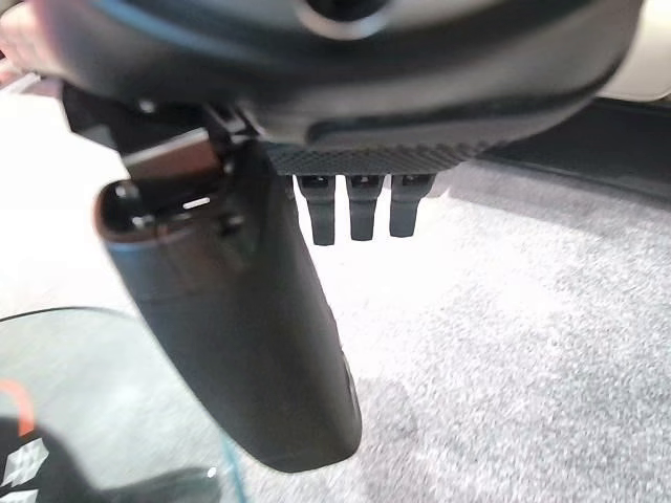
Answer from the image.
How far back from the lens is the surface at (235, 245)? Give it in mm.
58

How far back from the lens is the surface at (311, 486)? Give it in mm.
467

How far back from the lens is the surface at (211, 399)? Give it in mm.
79

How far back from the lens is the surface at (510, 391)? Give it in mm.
479

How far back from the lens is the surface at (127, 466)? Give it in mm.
204

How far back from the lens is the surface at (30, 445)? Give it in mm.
221

